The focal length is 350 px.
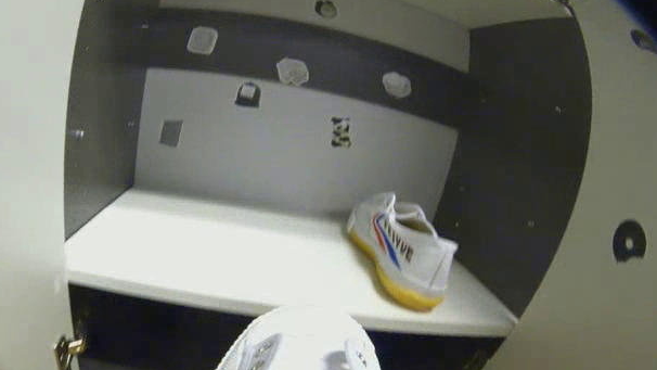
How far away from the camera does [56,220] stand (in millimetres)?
211

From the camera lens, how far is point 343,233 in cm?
44.2

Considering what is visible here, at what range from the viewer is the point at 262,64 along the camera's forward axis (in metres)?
0.482

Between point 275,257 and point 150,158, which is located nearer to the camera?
point 275,257

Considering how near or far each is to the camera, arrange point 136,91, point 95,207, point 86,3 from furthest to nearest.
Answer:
1. point 136,91
2. point 95,207
3. point 86,3

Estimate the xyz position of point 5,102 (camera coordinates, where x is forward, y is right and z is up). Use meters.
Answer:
(0.132, -0.174, 0.069)

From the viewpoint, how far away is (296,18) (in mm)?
476

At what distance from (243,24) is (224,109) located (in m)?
0.155

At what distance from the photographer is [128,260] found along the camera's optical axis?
237 millimetres

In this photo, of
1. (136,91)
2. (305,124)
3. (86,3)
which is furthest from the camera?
(305,124)

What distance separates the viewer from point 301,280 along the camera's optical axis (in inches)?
11.22

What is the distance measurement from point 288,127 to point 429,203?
0.262m

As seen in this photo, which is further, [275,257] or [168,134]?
[168,134]

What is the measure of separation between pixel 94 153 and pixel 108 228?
0.301 feet

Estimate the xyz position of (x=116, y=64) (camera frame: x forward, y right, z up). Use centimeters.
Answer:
(31.4, -21.4, 16.6)

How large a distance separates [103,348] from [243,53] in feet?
1.640

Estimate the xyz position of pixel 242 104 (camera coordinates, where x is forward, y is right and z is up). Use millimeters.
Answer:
(487, -117, 135)

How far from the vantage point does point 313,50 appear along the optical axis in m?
0.493

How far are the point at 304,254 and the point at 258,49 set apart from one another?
1.121 feet

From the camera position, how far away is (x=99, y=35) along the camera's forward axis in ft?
0.821

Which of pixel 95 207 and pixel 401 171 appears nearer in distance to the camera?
pixel 95 207

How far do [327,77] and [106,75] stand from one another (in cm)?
31.1

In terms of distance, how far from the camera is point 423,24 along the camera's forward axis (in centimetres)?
51.3
